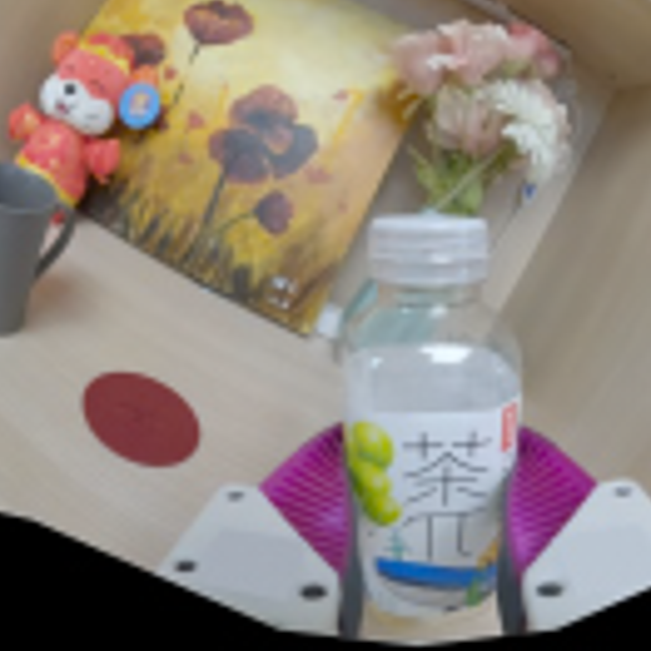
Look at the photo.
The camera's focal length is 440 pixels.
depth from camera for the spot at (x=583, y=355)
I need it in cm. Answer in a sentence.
The camera is separated from the spot at (x=583, y=355) by 37.3 cm.
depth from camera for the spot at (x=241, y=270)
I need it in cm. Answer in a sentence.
The camera is separated from the spot at (x=241, y=270) by 50.1 cm.
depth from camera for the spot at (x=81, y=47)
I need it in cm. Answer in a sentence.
The camera is separated from the spot at (x=81, y=47) by 37.0 cm.
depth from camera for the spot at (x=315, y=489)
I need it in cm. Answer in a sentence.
The camera is separated from the spot at (x=315, y=489) by 11.4 cm.
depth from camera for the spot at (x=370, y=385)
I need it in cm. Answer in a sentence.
The camera is separated from the spot at (x=370, y=385) by 11.6 cm.
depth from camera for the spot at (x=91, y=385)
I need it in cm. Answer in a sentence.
The camera is separated from the spot at (x=91, y=385) by 27.8 cm.
